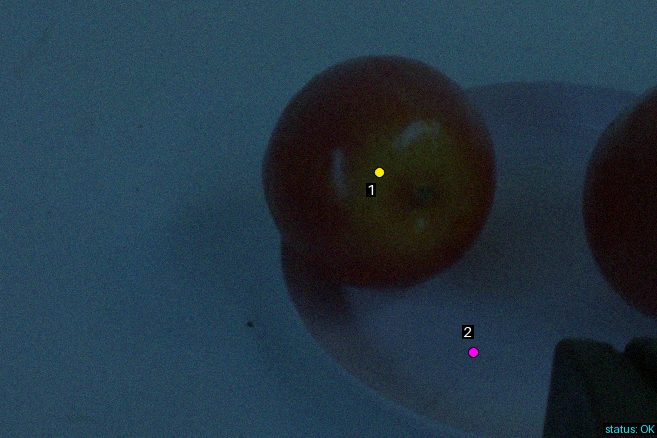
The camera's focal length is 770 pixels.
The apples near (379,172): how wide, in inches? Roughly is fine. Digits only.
3
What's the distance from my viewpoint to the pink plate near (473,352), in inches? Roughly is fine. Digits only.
11
